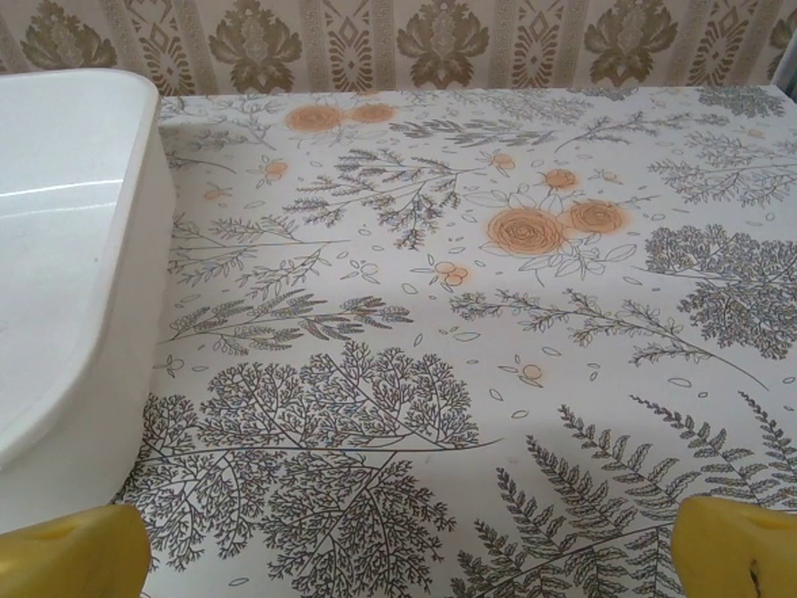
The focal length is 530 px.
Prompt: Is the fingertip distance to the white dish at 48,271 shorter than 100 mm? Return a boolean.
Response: False

